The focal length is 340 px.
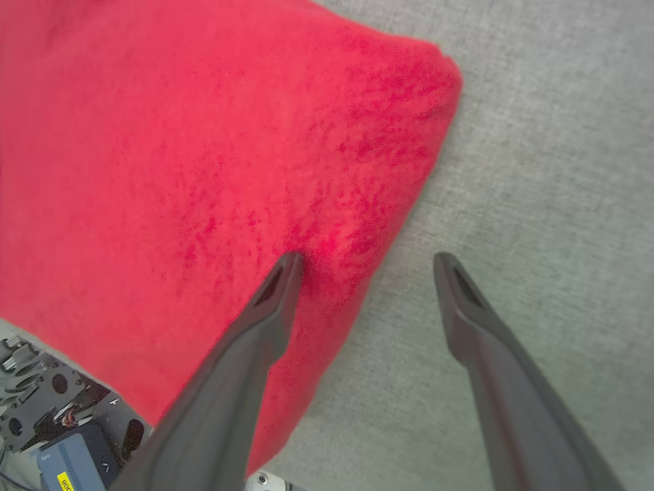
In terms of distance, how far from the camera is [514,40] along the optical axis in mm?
106

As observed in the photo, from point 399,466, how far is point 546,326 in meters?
0.08

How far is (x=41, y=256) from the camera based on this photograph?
0.16 metres

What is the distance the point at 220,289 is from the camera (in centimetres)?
13.6

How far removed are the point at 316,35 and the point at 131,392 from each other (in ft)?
0.55

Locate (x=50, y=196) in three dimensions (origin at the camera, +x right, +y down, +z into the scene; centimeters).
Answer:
(-12.3, -2.2, 15.7)

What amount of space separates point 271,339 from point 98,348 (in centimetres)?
12.1

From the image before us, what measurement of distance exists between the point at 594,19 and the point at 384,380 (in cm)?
15.0

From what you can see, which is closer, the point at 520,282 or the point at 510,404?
the point at 510,404

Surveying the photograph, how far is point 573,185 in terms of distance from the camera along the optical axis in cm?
10.3

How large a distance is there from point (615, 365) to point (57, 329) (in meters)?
0.23

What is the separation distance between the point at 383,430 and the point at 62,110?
19.4 cm

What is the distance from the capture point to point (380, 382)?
0.13m

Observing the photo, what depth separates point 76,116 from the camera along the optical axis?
150 mm

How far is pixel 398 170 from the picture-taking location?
112mm

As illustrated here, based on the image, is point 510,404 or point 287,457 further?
point 287,457

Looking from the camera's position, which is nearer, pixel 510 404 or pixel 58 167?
pixel 510 404

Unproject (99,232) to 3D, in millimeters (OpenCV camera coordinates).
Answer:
(-98, -6, 152)

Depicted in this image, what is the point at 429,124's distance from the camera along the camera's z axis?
0.358 ft

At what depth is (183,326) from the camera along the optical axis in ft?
0.48

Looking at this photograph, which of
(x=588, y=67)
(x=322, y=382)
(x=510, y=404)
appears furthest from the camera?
(x=322, y=382)

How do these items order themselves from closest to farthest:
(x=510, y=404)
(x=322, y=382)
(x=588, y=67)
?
(x=510, y=404), (x=588, y=67), (x=322, y=382)

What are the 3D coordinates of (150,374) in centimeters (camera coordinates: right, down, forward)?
(-7.8, 5.7, 15.4)
